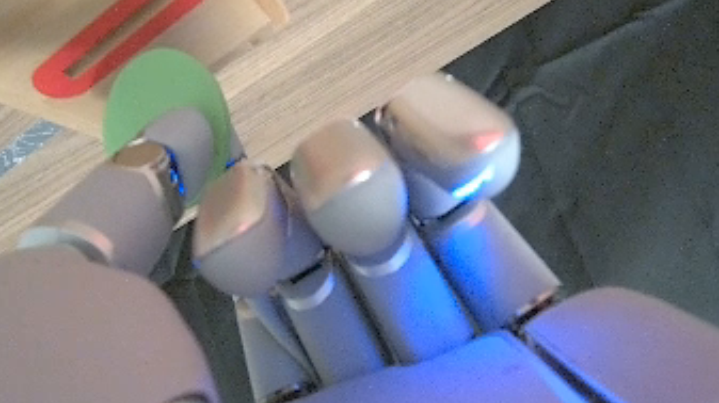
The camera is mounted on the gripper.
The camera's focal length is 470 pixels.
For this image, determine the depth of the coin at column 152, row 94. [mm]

122

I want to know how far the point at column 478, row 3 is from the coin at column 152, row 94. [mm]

375

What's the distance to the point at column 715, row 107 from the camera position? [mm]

469

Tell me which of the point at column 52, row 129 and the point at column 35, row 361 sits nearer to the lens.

point at column 35, row 361

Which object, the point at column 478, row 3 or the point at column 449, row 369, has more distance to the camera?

point at column 478, row 3

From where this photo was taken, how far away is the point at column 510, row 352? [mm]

75

